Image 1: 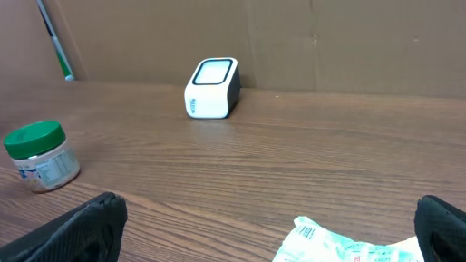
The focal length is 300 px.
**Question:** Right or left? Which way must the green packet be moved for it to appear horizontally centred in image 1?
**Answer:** Left

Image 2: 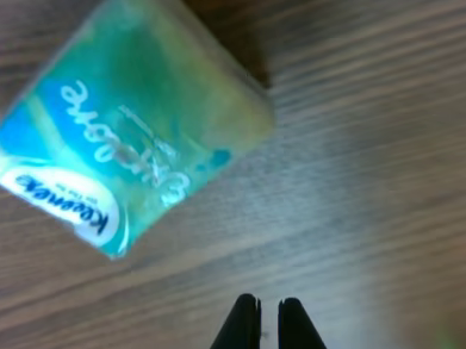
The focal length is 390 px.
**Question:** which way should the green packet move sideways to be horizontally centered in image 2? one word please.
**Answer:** Right

